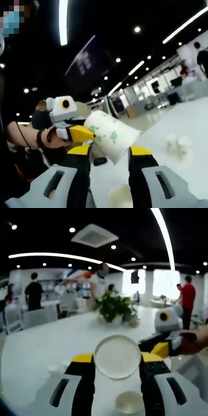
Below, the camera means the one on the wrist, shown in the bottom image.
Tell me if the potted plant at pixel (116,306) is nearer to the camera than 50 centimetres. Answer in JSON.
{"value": false}
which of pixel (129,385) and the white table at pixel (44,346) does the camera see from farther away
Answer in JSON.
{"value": "white table at pixel (44,346)"}
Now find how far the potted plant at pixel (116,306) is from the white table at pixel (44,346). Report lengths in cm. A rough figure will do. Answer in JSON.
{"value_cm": 66}
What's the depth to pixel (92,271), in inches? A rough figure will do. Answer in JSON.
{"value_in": 233}
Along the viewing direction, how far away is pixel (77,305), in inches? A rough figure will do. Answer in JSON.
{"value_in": 95}
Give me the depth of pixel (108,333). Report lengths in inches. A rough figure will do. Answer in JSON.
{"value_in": 30}
